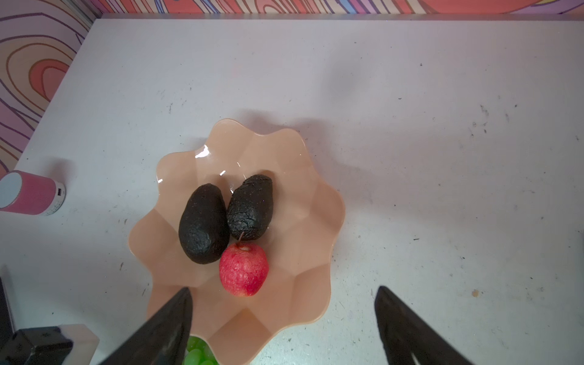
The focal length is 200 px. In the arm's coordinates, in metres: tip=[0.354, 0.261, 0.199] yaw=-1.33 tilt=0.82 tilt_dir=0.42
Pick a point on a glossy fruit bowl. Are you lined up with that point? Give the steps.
Glossy fruit bowl: pixel (236, 323)
Spot straight below the gripper: (305, 272)
Gap right in the picture ≈ -0.078 m
Gap up in the picture ≈ -0.049 m
Picture right, in the arm's axes = (cos(yaw), sin(yaw)) = (cos(-1.33), sin(-1.33)) = (0.238, -0.971)
Picture up, in the arm's axes = (-sin(yaw), cos(yaw)) = (0.971, 0.238)
Move = gap right × picture right + gap up × picture up = -0.078 × (0.238, -0.971) + (-0.049) × (0.971, 0.238) = (-0.066, 0.064) m
Goal = tip + move = (0.354, 0.261) + (-0.066, 0.064) = (0.288, 0.325) m
Length of the move = √((-0.066)² + 0.064²) = 0.092 m
Lined up (within 0.02 m)? 0.092 ≥ 0.02, so no
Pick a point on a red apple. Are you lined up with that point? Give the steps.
Red apple: pixel (244, 268)
Spot straight below the gripper: (305, 272)
Gap right in the picture ≈ -0.066 m
Gap up in the picture ≈ 0.006 m
Picture right, in the arm's axes = (cos(yaw), sin(yaw)) = (cos(-1.33), sin(-1.33)) = (0.238, -0.971)
Picture up, in the arm's axes = (-sin(yaw), cos(yaw)) = (0.971, 0.238)
Move = gap right × picture right + gap up × picture up = -0.066 × (0.238, -0.971) + 0.006 × (0.971, 0.238) = (-0.010, 0.066) m
Goal = tip + move = (0.354, 0.261) + (-0.010, 0.066) = (0.344, 0.327) m
Length of the move = √((-0.010)² + 0.066²) = 0.067 m
Lined up (within 0.02 m)? 0.067 ≥ 0.02, so no
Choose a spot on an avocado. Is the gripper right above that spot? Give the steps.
Avocado: pixel (203, 228)
Spot straight below the gripper: (305, 272)
Gap right in the picture ≈ -0.116 m
Gap up in the picture ≈ 0.047 m
Picture right, in the arm's axes = (cos(yaw), sin(yaw)) = (cos(-1.33), sin(-1.33)) = (0.238, -0.971)
Picture up, in the arm's axes = (-sin(yaw), cos(yaw)) = (0.971, 0.238)
Move = gap right × picture right + gap up × picture up = -0.116 × (0.238, -0.971) + 0.047 × (0.971, 0.238) = (0.018, 0.124) m
Goal = tip + move = (0.354, 0.261) + (0.018, 0.124) = (0.372, 0.385) m
Length of the move = √(0.018² + 0.124²) = 0.125 m
Lined up (within 0.02 m)? 0.125 ≥ 0.02, so no
